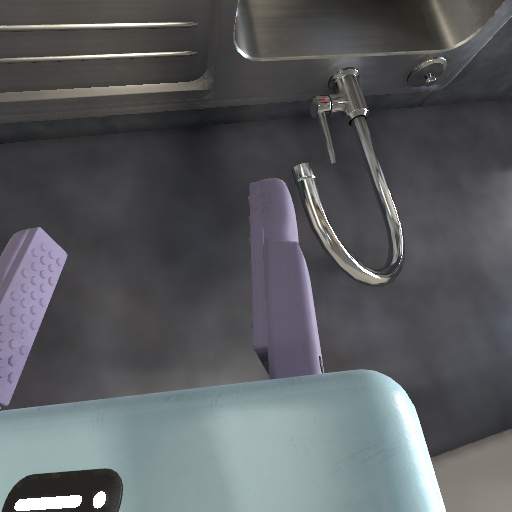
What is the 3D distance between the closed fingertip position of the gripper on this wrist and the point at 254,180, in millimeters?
538

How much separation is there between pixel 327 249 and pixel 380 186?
0.664ft

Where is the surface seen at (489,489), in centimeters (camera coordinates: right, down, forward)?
(27.7, 27.7, 43.3)

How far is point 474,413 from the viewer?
596 millimetres

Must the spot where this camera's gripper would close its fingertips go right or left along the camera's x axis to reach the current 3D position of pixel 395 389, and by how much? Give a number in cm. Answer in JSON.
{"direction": "right", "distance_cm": 2.2}

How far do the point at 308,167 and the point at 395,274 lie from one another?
185 mm

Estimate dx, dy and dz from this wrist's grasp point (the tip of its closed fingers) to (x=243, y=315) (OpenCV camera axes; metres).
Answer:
(-0.019, 0.111, 0.454)

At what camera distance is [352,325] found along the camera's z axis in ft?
1.969

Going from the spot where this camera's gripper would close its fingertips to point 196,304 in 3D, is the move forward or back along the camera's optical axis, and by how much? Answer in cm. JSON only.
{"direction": "forward", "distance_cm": 44.5}

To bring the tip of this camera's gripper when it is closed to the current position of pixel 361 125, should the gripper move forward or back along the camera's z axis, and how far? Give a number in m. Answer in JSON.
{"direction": "forward", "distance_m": 0.466}

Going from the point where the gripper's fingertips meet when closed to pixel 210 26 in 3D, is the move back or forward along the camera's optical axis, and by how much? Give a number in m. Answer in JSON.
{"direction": "forward", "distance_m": 0.350}

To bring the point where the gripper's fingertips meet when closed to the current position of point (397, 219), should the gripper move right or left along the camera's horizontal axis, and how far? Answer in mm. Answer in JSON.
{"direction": "right", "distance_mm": 212}

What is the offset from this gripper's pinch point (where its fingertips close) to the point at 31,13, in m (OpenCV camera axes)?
(-0.245, -0.248, 0.282)

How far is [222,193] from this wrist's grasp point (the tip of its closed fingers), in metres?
0.517

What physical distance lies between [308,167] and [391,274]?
0.177 m

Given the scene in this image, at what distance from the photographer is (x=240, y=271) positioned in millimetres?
591

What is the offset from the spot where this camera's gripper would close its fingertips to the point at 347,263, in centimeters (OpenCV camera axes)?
(10.7, 2.6, 30.5)

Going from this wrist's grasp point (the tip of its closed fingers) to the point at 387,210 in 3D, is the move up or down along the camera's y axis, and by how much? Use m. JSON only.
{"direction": "up", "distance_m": 0.051}

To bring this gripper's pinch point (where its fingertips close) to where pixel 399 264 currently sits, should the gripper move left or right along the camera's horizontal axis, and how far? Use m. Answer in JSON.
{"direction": "right", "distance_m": 0.197}

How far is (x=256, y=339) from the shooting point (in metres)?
0.078
